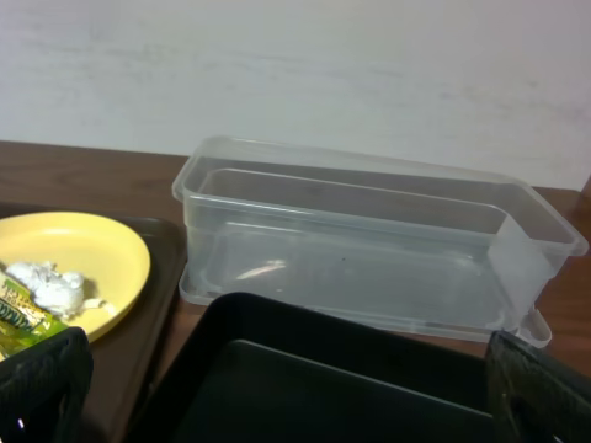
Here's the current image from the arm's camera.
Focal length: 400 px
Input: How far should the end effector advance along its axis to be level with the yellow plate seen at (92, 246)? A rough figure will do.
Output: 10 inches along the approach axis.
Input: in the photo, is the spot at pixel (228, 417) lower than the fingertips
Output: Yes.
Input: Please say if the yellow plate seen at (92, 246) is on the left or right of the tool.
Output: Left, that's it.
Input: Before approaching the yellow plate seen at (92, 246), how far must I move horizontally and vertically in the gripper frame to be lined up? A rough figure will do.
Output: Go 7 inches left and 4 inches down.
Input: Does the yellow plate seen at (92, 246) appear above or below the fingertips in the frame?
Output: The yellow plate seen at (92, 246) appears above the fingertips in the frame.
